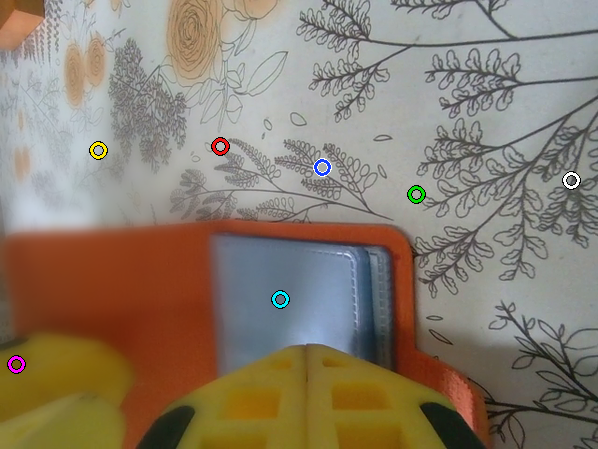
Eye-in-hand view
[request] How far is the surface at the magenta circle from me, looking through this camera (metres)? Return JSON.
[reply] {"value_m": 0.107}
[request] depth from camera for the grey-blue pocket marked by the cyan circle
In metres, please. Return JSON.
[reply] {"value_m": 0.108}
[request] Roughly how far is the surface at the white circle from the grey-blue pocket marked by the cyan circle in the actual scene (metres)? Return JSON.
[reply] {"value_m": 0.076}
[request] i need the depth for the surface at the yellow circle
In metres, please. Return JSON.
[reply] {"value_m": 0.220}
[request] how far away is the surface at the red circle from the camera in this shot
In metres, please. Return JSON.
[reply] {"value_m": 0.135}
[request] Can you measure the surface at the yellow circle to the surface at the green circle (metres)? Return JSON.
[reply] {"value_m": 0.206}
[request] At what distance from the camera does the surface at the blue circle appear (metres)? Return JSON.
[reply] {"value_m": 0.103}
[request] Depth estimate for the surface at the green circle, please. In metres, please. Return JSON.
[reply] {"value_m": 0.085}
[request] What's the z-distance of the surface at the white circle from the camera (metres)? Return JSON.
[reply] {"value_m": 0.064}
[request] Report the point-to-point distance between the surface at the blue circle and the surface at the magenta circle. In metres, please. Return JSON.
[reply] {"value_m": 0.107}
